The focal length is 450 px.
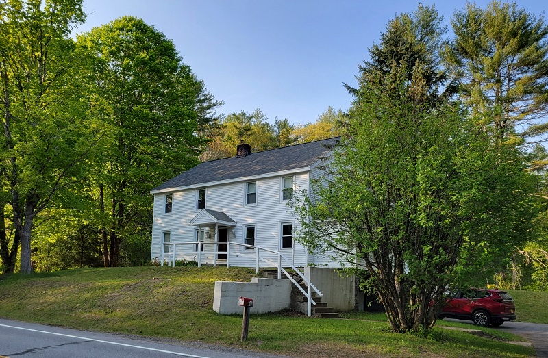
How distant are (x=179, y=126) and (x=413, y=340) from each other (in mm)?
25842

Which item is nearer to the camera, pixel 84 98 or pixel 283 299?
pixel 283 299

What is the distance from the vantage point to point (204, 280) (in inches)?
670

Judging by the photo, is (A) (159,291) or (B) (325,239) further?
(A) (159,291)

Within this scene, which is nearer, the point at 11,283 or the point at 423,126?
the point at 423,126

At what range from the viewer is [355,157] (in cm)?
1236

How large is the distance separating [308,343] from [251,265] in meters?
13.6

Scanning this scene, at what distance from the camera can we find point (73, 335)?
11422 mm

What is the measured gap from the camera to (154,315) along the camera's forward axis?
13602mm

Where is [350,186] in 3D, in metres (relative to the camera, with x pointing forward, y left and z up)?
(12.04, -2.03, -0.20)

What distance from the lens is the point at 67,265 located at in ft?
119

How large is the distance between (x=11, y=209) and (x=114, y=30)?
47.2 ft

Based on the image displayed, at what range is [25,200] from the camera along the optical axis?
24.2 m

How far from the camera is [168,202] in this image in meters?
29.7

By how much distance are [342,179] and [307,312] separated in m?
6.13

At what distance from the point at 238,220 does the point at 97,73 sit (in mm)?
15635

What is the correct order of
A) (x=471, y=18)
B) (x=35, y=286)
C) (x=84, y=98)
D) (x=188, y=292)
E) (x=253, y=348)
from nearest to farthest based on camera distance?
(x=253, y=348), (x=188, y=292), (x=35, y=286), (x=84, y=98), (x=471, y=18)

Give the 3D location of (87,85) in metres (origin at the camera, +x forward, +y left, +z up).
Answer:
(26.44, 10.87, 5.42)

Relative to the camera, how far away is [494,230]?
36.1 ft

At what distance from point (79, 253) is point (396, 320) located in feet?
99.0

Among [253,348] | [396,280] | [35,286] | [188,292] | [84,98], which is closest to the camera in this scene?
[253,348]

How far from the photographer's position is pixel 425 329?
39.5 feet

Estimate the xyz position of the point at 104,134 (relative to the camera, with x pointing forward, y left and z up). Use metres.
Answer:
(24.22, 9.04, 2.38)
